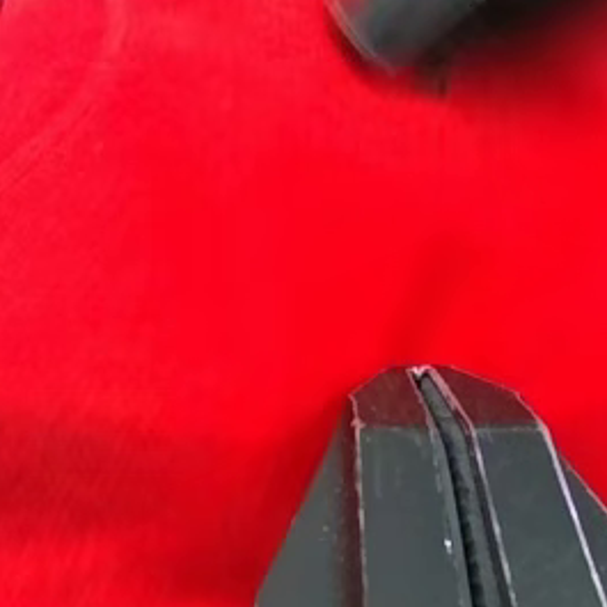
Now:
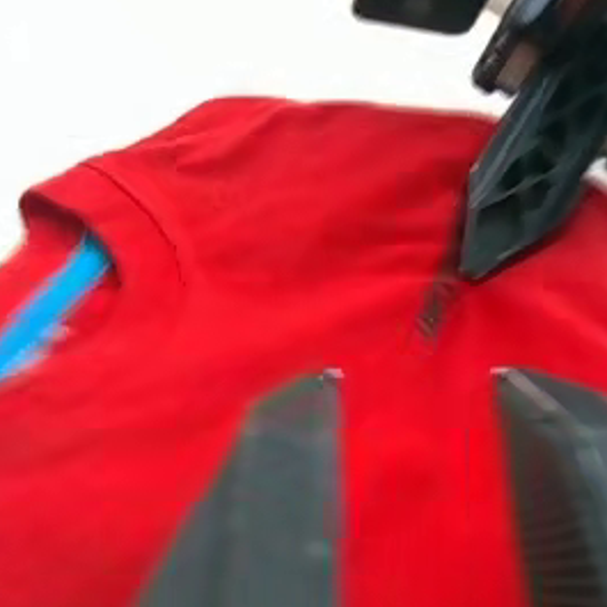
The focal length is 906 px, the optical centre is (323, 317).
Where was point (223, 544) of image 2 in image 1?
on the gripper
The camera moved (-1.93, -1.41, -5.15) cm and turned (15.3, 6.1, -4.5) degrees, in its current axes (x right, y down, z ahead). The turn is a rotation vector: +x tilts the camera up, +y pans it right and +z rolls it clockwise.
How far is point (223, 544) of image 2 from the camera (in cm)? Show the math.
Same point in image 1: it moves with the camera, so can't triangulate
Depth ≈ 6.6 cm
